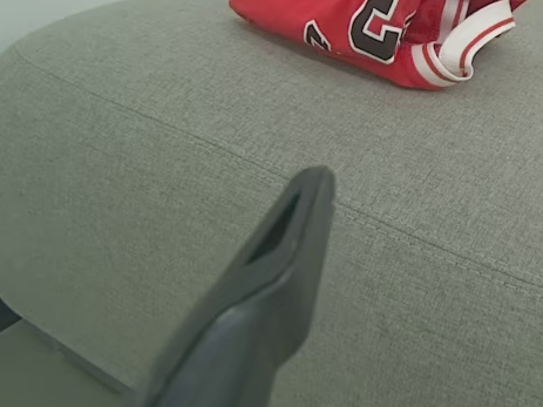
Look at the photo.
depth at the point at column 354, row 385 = 34.2 cm
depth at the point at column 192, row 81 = 40.6 cm
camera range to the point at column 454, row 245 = 29.7 cm
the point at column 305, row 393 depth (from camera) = 37.2 cm
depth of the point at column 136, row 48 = 44.3 cm
